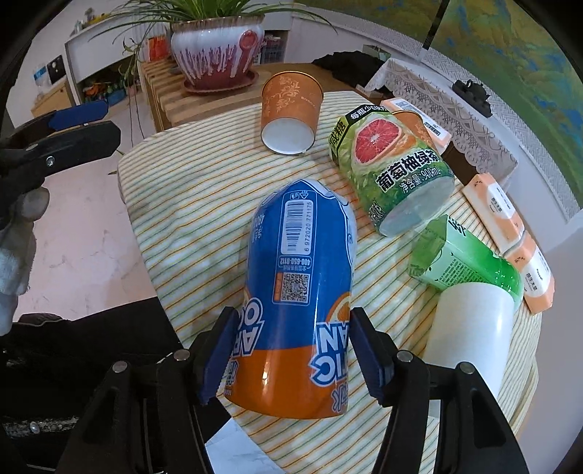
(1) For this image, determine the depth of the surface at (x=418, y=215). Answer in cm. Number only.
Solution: 16.9
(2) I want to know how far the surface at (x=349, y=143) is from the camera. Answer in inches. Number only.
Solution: 6.6
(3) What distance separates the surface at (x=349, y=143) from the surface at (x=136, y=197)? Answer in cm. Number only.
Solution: 20.4
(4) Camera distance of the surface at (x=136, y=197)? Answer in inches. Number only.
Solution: 6.9
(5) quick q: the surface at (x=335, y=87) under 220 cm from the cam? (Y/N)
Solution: Y
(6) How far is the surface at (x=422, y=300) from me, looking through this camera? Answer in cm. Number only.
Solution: 17.6
